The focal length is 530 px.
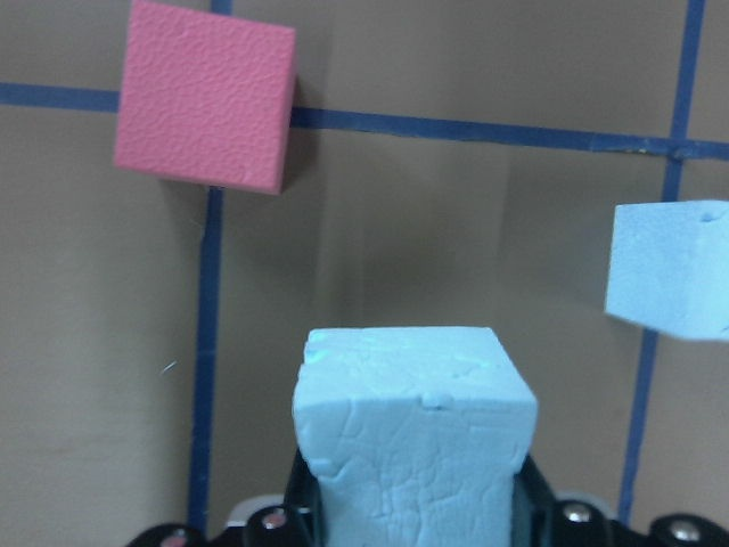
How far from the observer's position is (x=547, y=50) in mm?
280

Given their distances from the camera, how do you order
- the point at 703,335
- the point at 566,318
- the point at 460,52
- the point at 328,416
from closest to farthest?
the point at 328,416 < the point at 703,335 < the point at 460,52 < the point at 566,318

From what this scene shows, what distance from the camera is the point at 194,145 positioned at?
223mm

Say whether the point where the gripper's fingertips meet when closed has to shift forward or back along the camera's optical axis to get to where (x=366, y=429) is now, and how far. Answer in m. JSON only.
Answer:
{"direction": "back", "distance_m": 0.028}

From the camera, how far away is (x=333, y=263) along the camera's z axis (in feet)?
0.907

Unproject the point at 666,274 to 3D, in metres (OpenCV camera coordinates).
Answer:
(0.150, 0.001, 0.265)

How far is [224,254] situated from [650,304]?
223mm

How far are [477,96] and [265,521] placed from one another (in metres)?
0.234

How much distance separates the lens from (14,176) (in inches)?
9.91

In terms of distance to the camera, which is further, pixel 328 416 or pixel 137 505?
pixel 137 505

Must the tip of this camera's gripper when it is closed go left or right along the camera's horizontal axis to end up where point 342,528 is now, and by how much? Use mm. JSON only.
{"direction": "left", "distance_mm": 17}

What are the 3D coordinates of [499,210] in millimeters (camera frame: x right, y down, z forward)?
(70, -34, 285)

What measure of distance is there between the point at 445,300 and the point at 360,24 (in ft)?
0.490

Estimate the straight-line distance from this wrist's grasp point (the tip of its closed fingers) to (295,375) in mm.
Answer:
131

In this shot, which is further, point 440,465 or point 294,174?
point 294,174

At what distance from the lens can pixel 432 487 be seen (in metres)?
0.135

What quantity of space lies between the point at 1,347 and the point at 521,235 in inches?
10.74

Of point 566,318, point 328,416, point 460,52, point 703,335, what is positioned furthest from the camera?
point 566,318

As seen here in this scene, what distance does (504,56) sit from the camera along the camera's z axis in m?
0.277

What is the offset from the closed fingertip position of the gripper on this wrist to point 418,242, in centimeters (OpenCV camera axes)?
(1.4, -7.5, 12.1)

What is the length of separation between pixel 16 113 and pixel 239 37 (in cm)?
11.9

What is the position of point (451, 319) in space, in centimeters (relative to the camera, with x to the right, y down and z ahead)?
(4.5, 2.6, 28.9)

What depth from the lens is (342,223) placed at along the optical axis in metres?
0.275

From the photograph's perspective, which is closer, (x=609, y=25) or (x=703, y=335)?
(x=703, y=335)

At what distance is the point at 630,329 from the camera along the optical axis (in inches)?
11.97

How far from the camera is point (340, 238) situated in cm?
27.6

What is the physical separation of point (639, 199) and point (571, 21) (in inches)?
4.11
